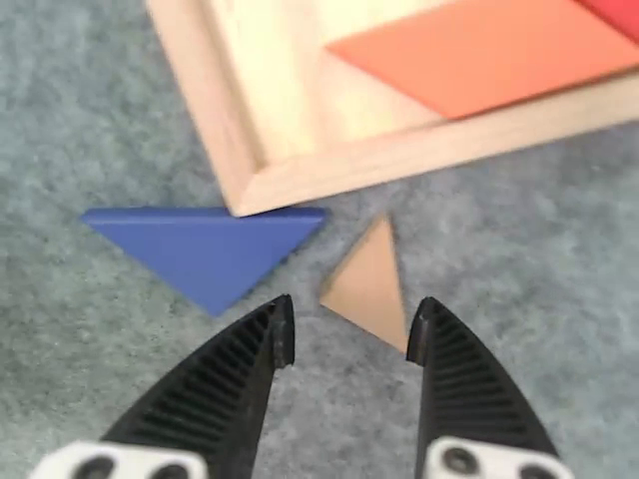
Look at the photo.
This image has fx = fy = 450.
Compare the depth of the surface at (176, 64) and the small tan triangle at (368, 283). Which is farther? Tell me briefly.
=> Probably the small tan triangle at (368, 283).
What's the camera depth reading for the surface at (43, 133)? A rough figure will do. Tell me briefly.
=> Depth: 124 millimetres.
Which is at less depth: the surface at (185, 77) or the dark blue triangle at (205, 245)? Tell me briefly.
=> The surface at (185, 77), it seems.
